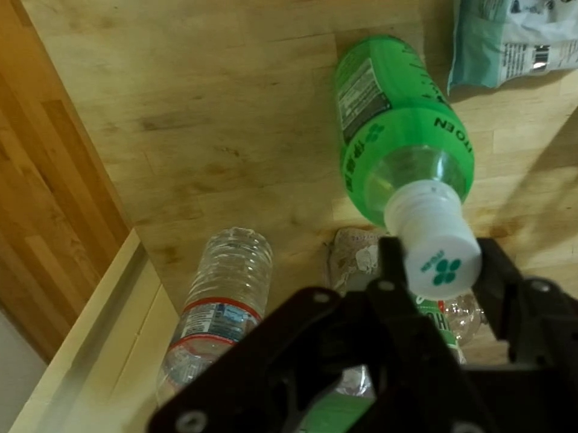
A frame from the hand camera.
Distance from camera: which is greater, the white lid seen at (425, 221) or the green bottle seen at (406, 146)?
The green bottle.
